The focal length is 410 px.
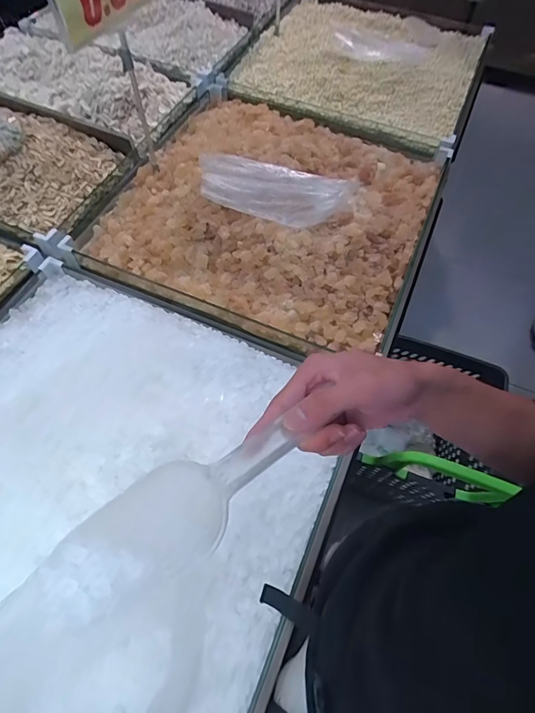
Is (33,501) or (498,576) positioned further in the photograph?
(33,501)

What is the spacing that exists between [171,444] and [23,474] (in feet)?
0.674

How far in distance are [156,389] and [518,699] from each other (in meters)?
0.611

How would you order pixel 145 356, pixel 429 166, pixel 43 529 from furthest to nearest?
pixel 429 166 > pixel 145 356 > pixel 43 529

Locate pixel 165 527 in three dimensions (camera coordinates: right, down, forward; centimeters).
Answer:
(-7.5, 12.6, 29.9)

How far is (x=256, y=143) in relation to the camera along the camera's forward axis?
3.403 feet

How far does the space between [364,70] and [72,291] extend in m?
1.117

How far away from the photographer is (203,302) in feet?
2.855

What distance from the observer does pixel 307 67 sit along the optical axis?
49.42 inches

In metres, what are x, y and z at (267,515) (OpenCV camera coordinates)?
(-0.001, 0.263, 0.672)

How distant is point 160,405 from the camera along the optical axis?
705 mm

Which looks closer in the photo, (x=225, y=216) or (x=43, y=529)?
(x=43, y=529)

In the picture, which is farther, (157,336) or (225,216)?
(225,216)

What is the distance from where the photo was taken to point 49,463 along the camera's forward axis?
58.2 cm

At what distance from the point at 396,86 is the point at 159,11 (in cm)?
88.0

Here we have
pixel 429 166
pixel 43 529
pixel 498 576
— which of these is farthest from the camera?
pixel 429 166

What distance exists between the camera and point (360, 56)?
1.273 meters

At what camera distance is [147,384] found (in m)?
0.733

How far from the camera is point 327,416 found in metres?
0.281

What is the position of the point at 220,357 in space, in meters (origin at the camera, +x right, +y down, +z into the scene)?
(-0.093, 0.002, 0.807)

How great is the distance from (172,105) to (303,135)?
0.396 metres

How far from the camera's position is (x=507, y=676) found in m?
0.340

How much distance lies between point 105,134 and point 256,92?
0.489 meters
